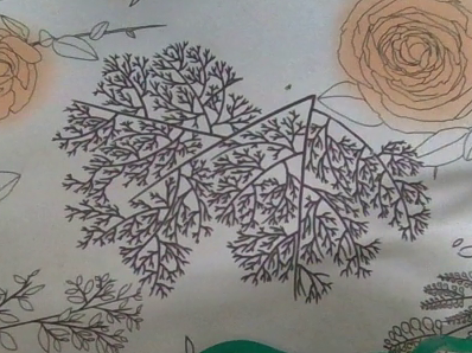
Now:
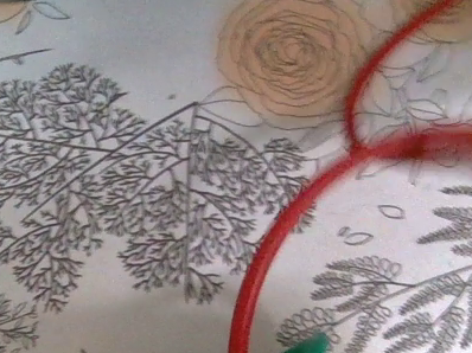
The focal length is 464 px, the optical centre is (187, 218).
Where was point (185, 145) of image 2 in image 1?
[301, 138]
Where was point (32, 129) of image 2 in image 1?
[144, 107]
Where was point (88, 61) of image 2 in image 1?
[203, 41]
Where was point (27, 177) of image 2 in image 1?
[137, 156]
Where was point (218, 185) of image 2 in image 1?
[333, 183]
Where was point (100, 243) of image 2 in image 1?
[209, 231]
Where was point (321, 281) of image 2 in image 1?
[432, 291]
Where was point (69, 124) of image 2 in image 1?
[182, 106]
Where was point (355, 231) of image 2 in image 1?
[469, 244]
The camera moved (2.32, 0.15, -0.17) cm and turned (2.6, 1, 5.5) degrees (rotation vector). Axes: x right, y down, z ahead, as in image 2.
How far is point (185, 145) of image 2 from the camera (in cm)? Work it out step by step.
In image 1: (301, 138)
Lens distortion: small
With the camera's turn undone = (301, 138) rotated by (-2.6, -1, -5.5) degrees = (285, 150)
Disparity in x = 285 - 185 = 100 px
Pixels from centre = 285 - 187 = 98 px
Depth = (focal length * move right - pixels from centre * move ahead) / disparity = (464 * 2.32 - 98 * (-0.17)) / 100 = (1076.48 - (-16.66)) / 100 = 1093.14 / 100 = 10.9 cm
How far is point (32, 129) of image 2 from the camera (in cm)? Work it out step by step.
In image 1: (144, 107)
Lens distortion: small
With the camera's turn undone = (144, 107) rotated by (-2.6, -1, -5.5) degrees = (127, 134)
Disparity in x = 127 - 32 = 95 px
Pixels from centre = 127 - 187 = -60 px
Depth = (focal length * move right - pixels from centre * move ahead) / disparity = (464 * 2.32 - (-60) * (-0.17)) / 95 = (1076.48 - 10.2) / 95 = 1066.28 / 95 = 11.2 cm
